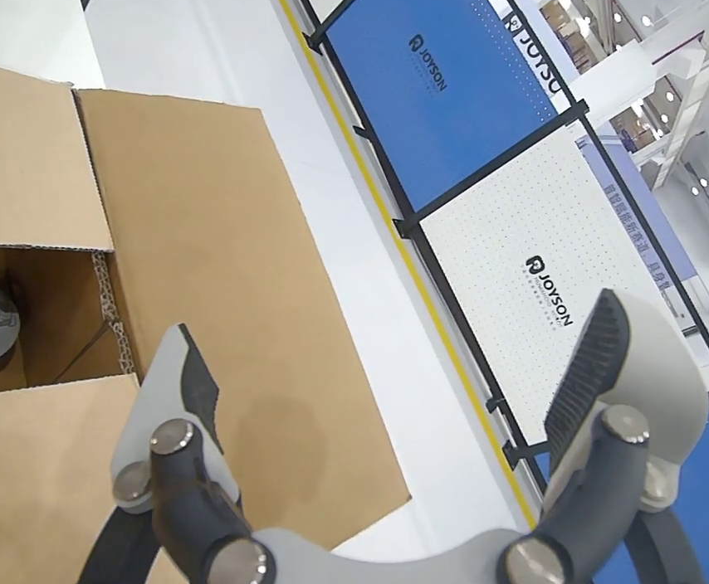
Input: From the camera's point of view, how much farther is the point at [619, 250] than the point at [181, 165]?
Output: 1.58 meters
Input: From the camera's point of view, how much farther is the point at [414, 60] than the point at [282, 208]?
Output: 2.08 meters
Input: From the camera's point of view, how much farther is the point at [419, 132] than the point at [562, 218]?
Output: 0.42 meters
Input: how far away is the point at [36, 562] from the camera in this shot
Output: 0.15 meters
